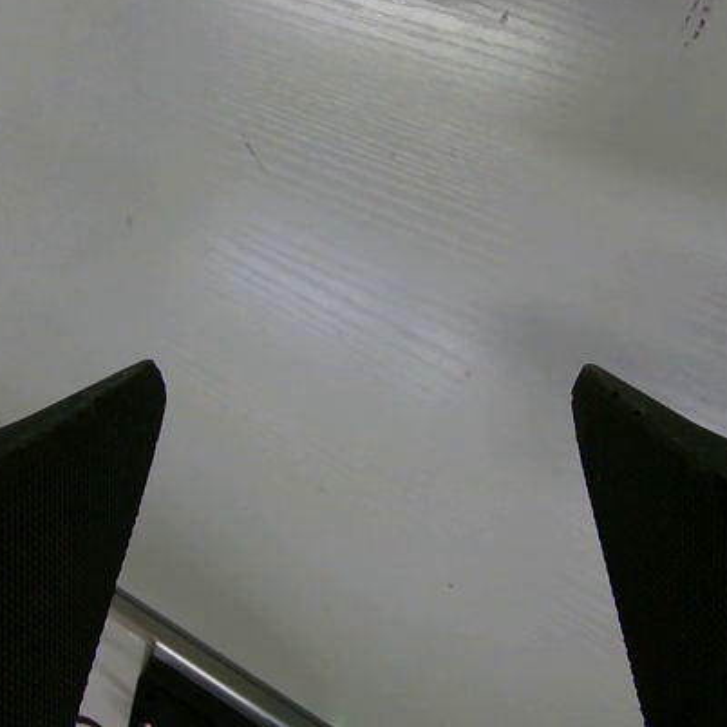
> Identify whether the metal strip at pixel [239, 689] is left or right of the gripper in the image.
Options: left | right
left
